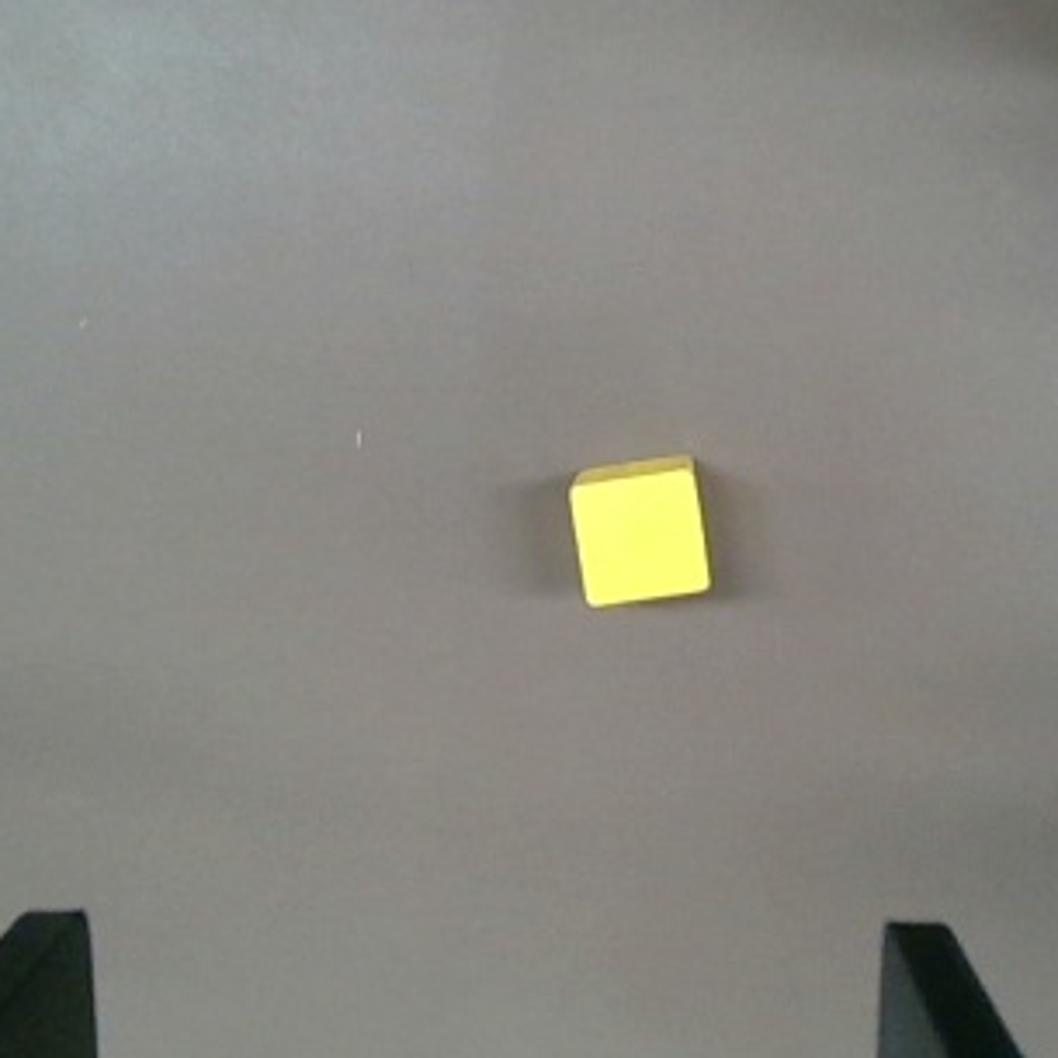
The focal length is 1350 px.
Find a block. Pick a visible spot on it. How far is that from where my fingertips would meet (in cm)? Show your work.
Where the fingertips would meet: pixel (499, 955), depth ~ 16.4 cm
Block: pixel (640, 535), depth ~ 53.2 cm
Forward = object depth - fingertip depth = 53.2 - 16.4 = 36.8 cm
Right of the fingertips ~ 3.1 cm
Down from the fingertips ~ -3.2 cm
Total distance = sqrt(forward**2 + right**2 + down**2) = sqrt(36.8**2 + 3.1**2 + (-3.2)**2) = 37.1 cm
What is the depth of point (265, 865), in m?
0.616
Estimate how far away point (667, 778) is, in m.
0.597
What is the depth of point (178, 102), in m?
0.569
